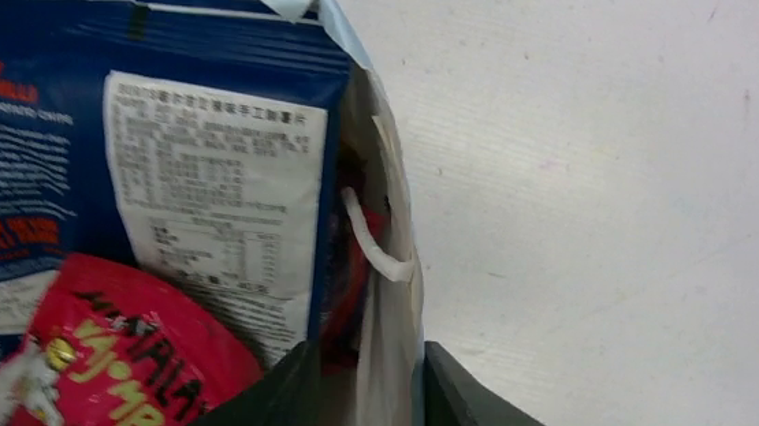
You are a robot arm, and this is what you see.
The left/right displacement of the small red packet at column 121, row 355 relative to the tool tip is 0.08 m left.
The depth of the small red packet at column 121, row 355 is 0.17 m.
